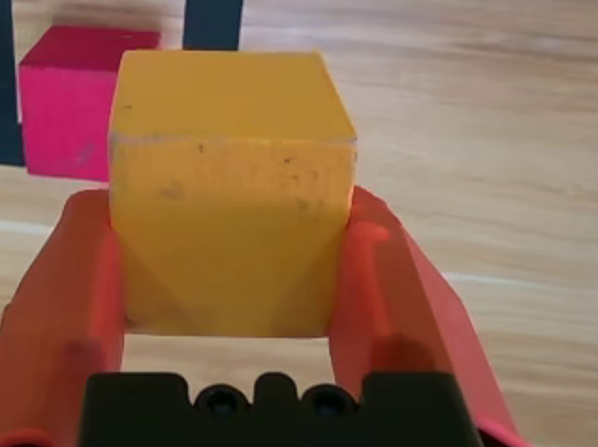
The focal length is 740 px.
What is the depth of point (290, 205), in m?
0.127
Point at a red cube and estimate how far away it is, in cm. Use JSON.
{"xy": [68, 72], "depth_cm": 22.6}
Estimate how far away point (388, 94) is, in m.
0.263
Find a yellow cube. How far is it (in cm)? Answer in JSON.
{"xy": [232, 145], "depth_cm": 12.2}
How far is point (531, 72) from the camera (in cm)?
25.4
